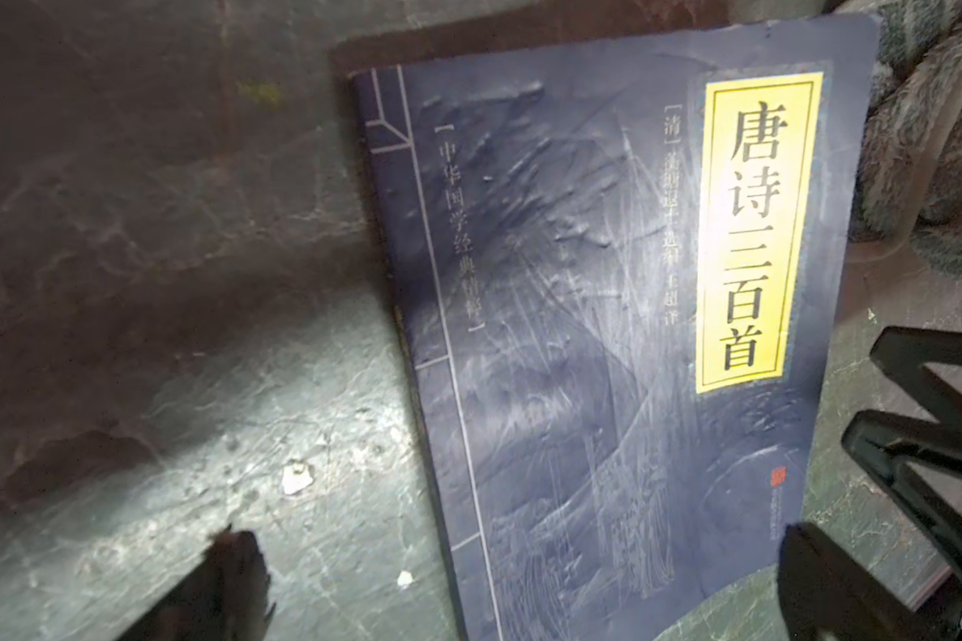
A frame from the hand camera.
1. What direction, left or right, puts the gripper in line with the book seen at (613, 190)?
Right.
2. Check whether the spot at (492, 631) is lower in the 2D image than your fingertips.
Yes.
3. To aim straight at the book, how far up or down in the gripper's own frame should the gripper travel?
Up by 0.034 metres.
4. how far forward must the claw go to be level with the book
0.075 metres.
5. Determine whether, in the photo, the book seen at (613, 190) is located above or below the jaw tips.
Above.
